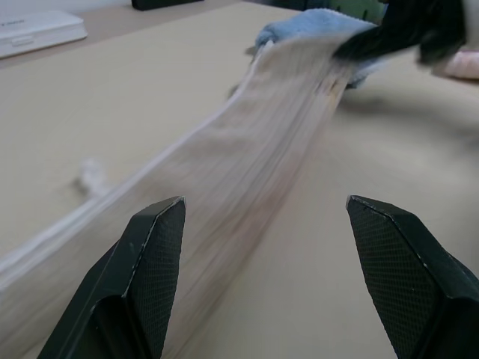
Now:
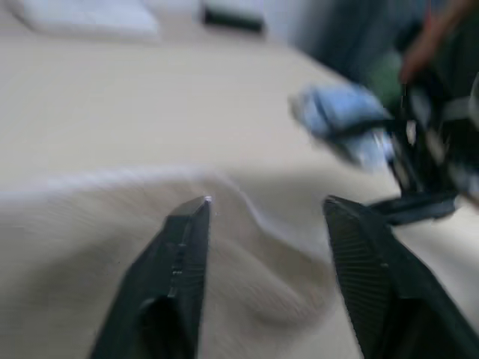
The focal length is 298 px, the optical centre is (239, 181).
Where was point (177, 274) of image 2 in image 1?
on the gripper
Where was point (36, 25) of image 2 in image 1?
out of view
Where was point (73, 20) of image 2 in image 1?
out of view
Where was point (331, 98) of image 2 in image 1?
[290, 28]
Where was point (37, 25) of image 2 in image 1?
out of view
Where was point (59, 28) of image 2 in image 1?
out of view
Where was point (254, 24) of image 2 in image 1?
out of view
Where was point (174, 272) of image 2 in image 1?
on the gripper
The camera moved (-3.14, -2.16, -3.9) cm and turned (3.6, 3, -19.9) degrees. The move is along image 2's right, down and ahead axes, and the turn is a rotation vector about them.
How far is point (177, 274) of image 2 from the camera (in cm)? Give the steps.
In image 1: it moves with the camera, so can't triangulate
Estimated depth ~ 6.3 cm
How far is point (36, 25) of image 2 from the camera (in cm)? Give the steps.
In image 1: out of view, so can't triangulate
Estimated depth ~ 39.2 cm
